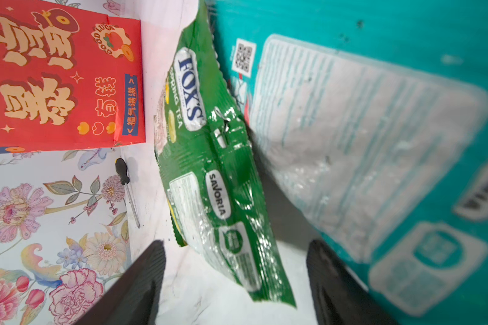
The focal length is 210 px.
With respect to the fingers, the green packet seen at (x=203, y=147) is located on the left.
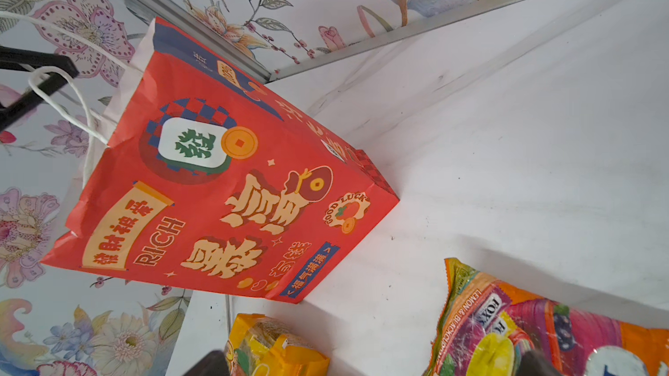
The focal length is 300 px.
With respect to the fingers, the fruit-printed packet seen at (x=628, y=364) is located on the right.
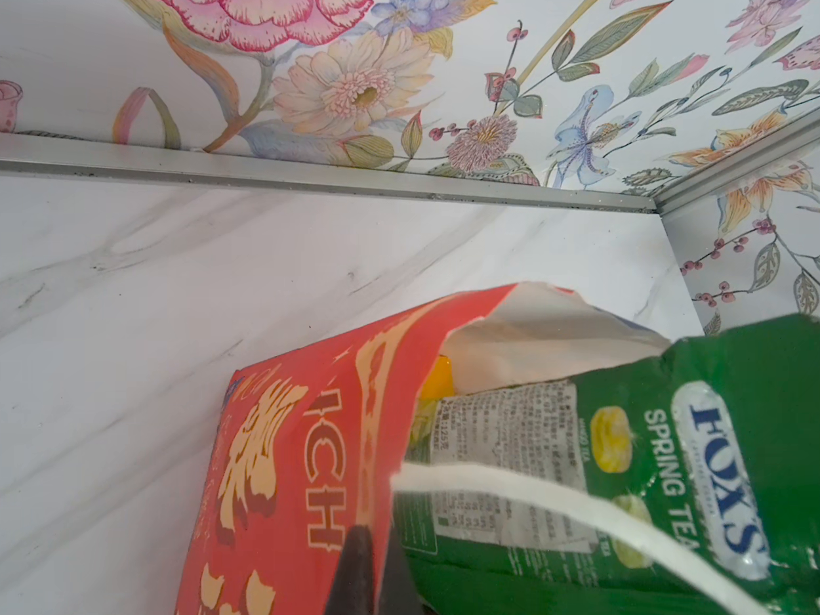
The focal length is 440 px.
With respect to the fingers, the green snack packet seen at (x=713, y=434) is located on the right.
